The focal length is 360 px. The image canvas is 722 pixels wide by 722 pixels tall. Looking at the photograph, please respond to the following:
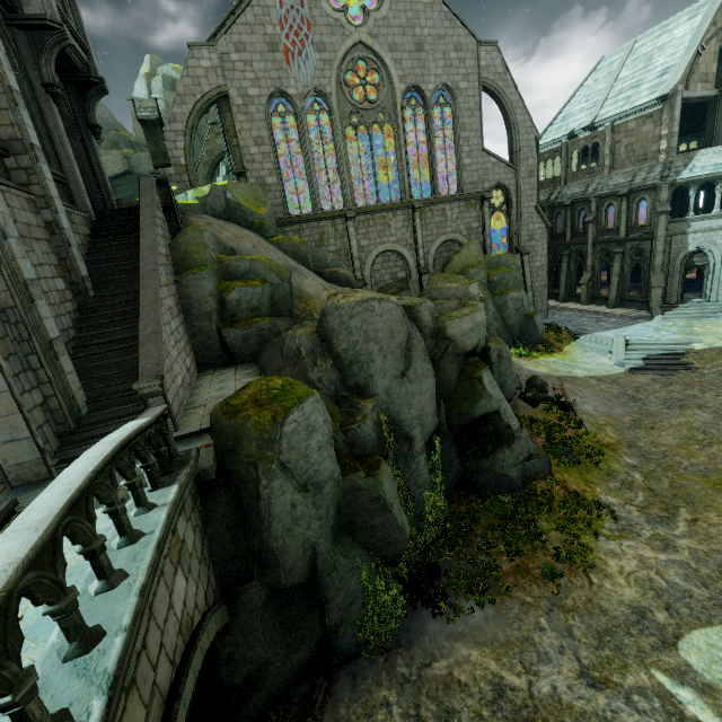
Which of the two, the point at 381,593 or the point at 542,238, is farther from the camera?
the point at 542,238

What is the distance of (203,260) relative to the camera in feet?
45.2

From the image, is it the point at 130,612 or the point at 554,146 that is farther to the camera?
the point at 554,146

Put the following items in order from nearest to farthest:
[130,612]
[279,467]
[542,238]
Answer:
1. [130,612]
2. [279,467]
3. [542,238]

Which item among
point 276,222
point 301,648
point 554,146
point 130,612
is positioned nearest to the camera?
point 130,612

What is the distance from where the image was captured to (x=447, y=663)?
866 cm

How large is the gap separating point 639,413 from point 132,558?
69.1ft

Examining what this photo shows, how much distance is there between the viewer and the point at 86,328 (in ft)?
33.1

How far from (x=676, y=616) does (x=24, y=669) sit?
1260 centimetres

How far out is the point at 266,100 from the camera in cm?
2116

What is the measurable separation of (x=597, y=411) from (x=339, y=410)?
47.3ft

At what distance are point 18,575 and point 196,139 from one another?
44.6 metres

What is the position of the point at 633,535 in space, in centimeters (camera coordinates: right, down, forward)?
(841, 538, 1114)

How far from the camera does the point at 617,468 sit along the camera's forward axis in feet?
46.5

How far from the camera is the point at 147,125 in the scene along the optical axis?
1948 cm

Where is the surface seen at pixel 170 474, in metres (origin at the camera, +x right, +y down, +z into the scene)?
(-3.29, 1.96, 6.25)

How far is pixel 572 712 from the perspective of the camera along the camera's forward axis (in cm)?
742

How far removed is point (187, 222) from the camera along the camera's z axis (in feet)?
49.7

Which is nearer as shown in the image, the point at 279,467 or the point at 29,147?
the point at 279,467

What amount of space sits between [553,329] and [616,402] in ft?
28.8

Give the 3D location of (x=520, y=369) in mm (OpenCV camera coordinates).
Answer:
(8795, 466, 19891)

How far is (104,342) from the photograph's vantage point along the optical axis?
32.0 ft

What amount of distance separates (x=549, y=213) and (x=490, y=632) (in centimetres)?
3599
